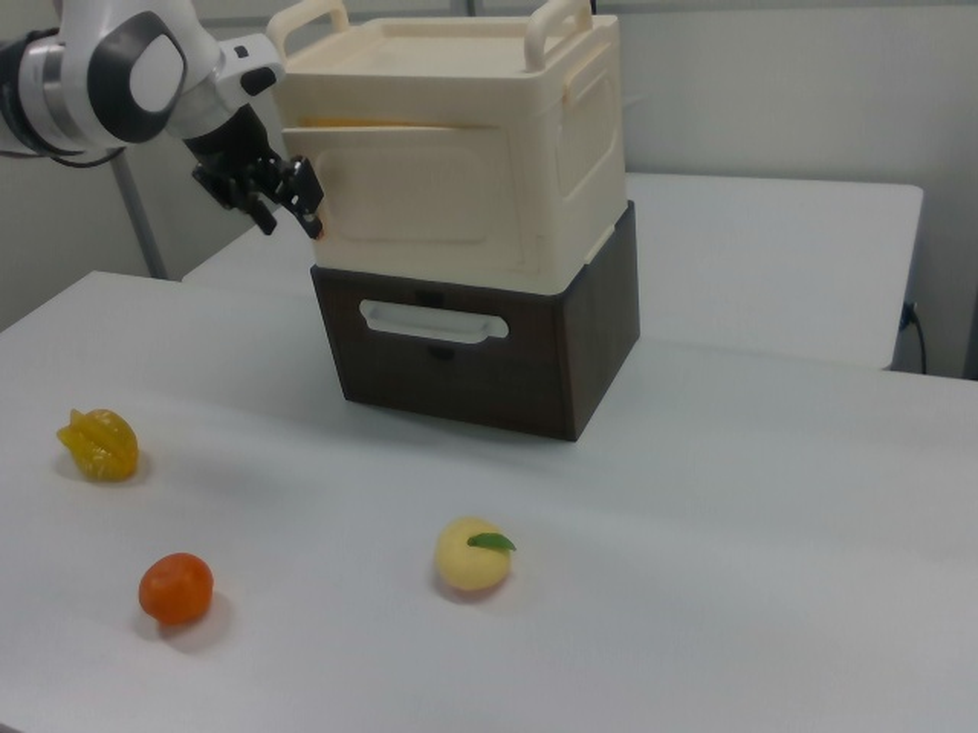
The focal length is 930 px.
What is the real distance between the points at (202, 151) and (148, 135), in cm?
12.4
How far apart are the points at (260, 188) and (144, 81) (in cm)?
21.6
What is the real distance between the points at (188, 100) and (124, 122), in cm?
10.5
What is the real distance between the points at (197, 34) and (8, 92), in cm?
16.9
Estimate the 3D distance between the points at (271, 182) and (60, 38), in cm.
25.4
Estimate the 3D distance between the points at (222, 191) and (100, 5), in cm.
28.1
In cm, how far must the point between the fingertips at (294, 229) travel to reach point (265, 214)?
3.6
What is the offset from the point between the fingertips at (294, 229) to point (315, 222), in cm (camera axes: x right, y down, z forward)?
3.0, -0.3, -3.3
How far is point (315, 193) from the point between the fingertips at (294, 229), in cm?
7.8
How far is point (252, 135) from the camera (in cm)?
91.8
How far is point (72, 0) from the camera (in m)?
0.753
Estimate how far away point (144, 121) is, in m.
0.768
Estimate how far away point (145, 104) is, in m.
0.763
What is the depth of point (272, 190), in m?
0.968
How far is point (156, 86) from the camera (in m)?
0.771
